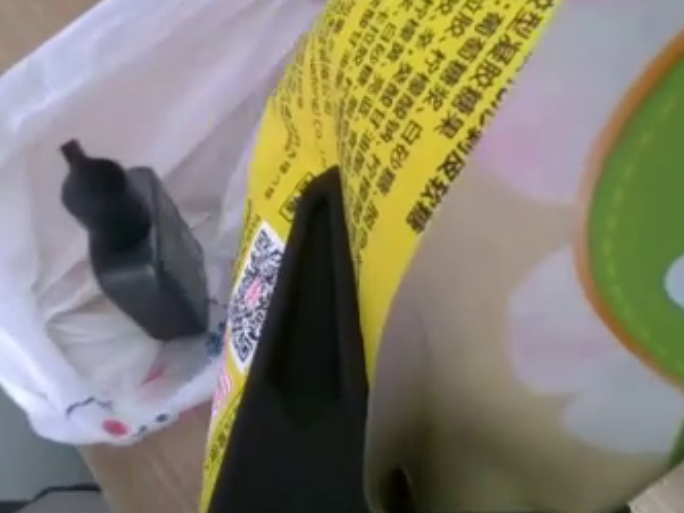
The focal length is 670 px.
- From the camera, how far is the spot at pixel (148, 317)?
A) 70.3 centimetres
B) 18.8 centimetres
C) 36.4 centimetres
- C
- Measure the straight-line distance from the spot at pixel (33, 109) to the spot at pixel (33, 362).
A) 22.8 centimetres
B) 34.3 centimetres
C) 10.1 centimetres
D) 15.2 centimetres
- D
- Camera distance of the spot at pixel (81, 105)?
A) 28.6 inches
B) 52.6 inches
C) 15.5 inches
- C
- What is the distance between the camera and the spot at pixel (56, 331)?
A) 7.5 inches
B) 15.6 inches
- B
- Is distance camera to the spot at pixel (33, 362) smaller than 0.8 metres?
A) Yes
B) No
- A
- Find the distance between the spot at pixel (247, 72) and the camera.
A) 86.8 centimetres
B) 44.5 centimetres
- B
